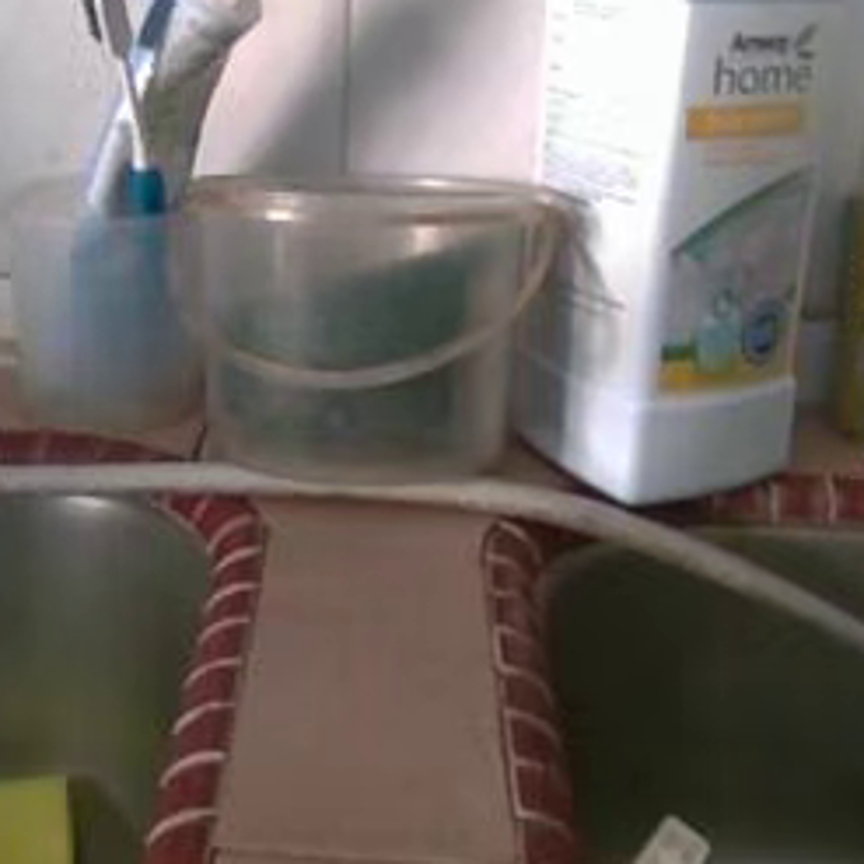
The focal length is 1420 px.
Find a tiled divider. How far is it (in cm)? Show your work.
Pixel: (348, 711)
Edges: (220, 794), (512, 823)
Size in pixels = √((512 - 220)² + (823 - 794)²) = 293 px
Physical size ≈ 6.3 cm
Distance = focal length · physical size / size in pixels = 1420 · 6.3 / 293 = 30.5 cm
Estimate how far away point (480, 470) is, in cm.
44.0
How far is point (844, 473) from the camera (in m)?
0.473
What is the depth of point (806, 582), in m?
0.453
